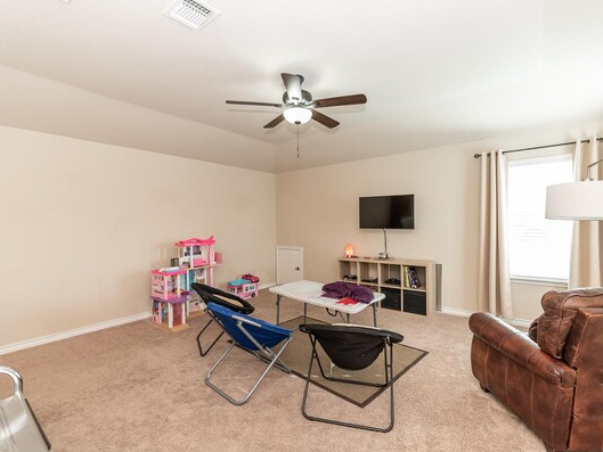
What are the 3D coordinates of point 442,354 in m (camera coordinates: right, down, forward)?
(1.45, 1.31, 3.03)

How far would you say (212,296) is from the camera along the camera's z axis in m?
2.95

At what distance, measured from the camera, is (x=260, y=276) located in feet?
20.5

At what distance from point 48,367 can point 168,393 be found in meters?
1.44

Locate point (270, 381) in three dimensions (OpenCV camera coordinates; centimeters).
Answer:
(-25, 133, 265)

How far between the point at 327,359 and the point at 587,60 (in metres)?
3.42

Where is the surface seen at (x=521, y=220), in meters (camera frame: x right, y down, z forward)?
(2.88, -0.07, 3.83)

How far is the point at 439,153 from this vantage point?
14.5 ft

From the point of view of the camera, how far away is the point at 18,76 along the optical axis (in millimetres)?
2957

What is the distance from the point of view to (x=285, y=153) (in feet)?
17.8

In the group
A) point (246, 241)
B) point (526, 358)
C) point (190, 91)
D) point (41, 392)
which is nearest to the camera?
point (526, 358)

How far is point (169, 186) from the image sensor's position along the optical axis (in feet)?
16.2

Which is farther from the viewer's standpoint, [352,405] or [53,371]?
[53,371]

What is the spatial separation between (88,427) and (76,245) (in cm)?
258

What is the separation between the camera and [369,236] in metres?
5.21

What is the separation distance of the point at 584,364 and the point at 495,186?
2.74 meters

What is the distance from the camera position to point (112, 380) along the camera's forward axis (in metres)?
2.80

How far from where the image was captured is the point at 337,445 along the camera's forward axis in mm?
1862

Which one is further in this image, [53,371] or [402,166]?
[402,166]

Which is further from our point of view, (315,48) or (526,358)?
(315,48)

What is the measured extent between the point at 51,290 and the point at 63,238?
24.6 inches

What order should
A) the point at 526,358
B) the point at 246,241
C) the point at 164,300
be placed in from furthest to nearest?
1. the point at 246,241
2. the point at 164,300
3. the point at 526,358

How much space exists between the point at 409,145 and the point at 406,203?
854mm
